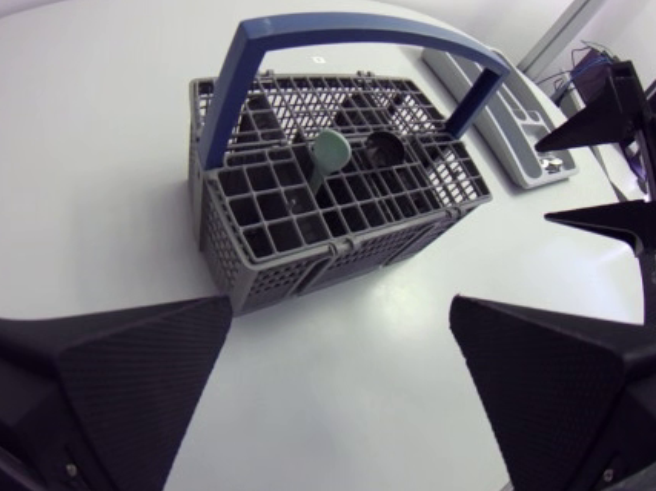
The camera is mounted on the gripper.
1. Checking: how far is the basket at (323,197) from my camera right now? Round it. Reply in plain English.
The camera sees the basket at (323,197) at a depth of 9 in.
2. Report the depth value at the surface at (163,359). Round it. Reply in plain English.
The photo places the surface at (163,359) at a depth of 3 in.
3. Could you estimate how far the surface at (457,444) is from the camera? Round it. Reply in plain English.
The camera sees the surface at (457,444) at a depth of 11 in.
